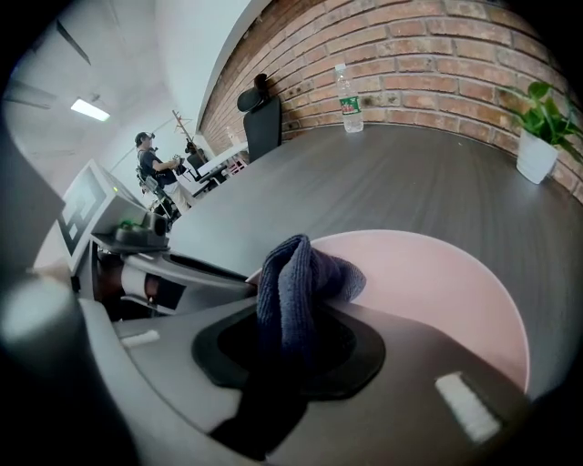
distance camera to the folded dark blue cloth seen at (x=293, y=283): 0.07m
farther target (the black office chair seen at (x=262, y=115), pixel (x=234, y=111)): Pixel (x=234, y=111)
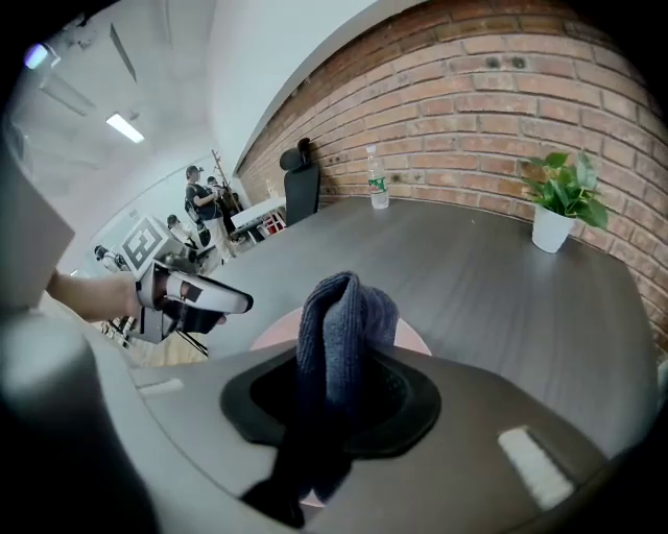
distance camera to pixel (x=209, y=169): 2.61m
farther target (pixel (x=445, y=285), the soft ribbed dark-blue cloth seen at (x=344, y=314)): Pixel (x=445, y=285)
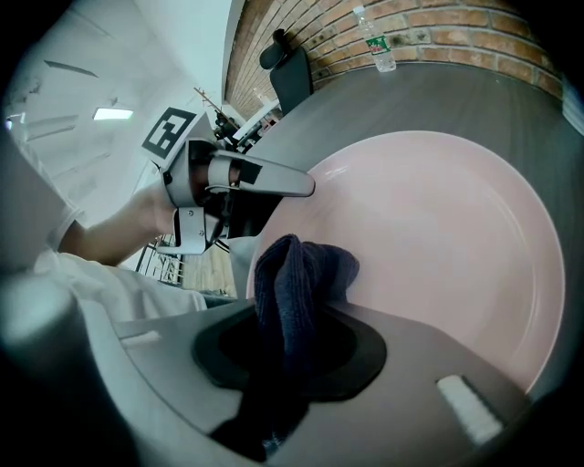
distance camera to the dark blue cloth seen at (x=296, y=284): 0.07m
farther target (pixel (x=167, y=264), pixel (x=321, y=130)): Pixel (x=167, y=264)
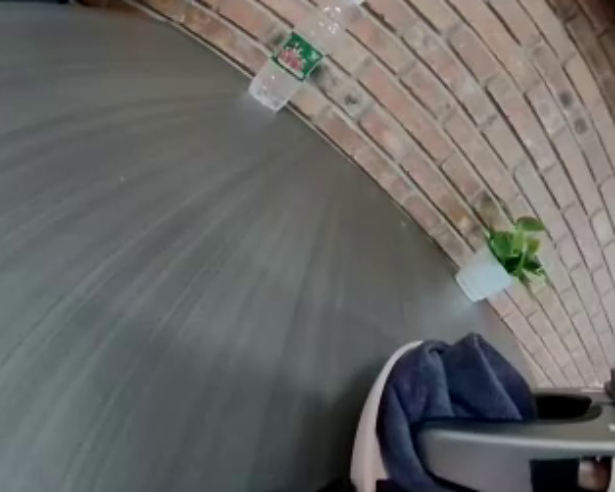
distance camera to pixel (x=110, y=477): 0.06m
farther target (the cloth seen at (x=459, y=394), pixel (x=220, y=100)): Pixel (x=220, y=100)
